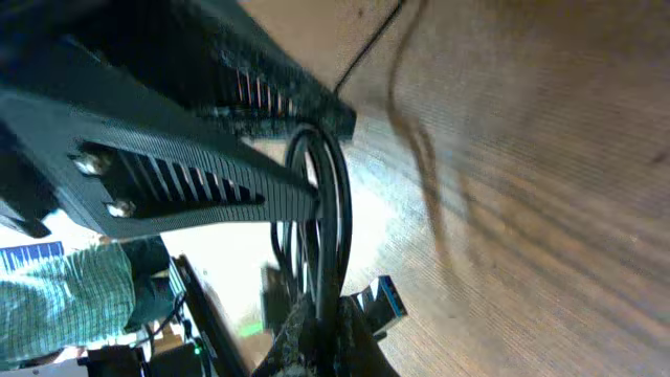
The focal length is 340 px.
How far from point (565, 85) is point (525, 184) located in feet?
0.135

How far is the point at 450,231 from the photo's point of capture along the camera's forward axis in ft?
0.566

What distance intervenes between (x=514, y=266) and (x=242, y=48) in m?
0.142

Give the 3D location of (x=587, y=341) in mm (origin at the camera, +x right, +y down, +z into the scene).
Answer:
(98, 59, 129)

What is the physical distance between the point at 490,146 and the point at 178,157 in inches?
5.08

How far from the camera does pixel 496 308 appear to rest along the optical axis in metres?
0.157

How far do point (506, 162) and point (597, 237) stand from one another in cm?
4.3

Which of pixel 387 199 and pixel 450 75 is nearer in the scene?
pixel 450 75

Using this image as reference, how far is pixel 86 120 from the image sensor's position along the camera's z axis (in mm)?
80

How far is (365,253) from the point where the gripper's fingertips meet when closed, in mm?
130

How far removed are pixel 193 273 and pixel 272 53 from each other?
1.691ft

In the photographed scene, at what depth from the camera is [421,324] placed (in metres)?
0.192

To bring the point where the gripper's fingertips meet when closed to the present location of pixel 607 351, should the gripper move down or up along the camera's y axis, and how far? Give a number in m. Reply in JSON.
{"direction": "down", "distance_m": 0.026}

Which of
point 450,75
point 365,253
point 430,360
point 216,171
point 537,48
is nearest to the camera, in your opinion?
point 216,171

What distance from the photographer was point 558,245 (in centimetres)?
13.4

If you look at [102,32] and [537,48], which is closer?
[102,32]

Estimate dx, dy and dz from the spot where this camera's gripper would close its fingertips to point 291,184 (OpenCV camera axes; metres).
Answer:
(-0.011, -0.036, 0.000)

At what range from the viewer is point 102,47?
4.05 inches

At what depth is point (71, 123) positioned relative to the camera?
0.263 feet

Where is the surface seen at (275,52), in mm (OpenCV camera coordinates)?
(-19, -46, 117)

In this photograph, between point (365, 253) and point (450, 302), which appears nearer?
point (450, 302)

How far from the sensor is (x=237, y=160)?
0.295ft

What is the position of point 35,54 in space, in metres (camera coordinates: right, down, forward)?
(-0.071, -0.032, 0.081)

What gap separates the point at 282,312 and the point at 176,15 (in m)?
0.274

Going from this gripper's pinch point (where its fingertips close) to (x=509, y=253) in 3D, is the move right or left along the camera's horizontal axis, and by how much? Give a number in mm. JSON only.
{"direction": "right", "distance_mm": 79}

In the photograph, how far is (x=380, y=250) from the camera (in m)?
0.213

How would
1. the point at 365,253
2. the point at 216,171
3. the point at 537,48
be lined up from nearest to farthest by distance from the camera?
the point at 216,171 → the point at 537,48 → the point at 365,253
